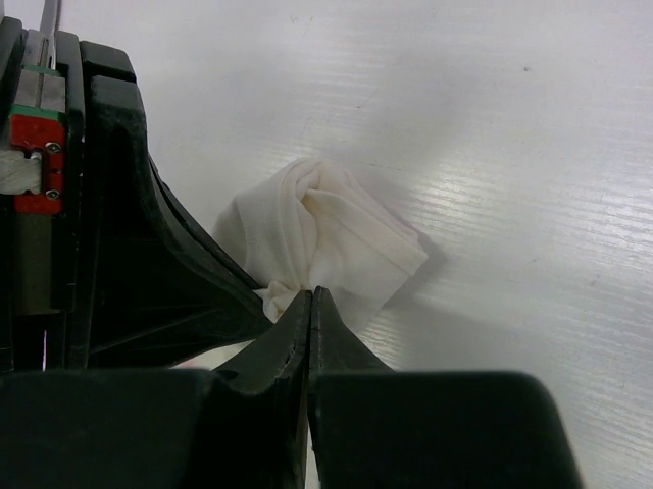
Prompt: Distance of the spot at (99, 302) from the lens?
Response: 4.8 inches

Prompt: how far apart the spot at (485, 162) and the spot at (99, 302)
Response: 5.7 inches

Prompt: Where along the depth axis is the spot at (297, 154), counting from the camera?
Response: 7.7 inches

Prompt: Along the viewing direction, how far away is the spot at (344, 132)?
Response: 7.2 inches

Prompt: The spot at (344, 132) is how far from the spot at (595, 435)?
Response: 6.1 inches

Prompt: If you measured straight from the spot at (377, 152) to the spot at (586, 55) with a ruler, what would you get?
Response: 3.3 inches

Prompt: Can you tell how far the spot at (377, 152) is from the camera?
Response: 7.0 inches

